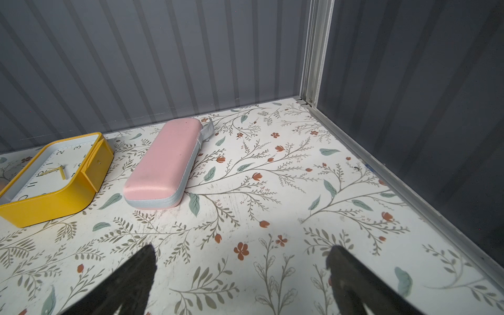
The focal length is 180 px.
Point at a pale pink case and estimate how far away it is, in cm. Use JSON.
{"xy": [155, 186], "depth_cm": 22.3}
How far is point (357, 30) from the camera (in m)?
0.319
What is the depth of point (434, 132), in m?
0.237
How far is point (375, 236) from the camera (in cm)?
19.9
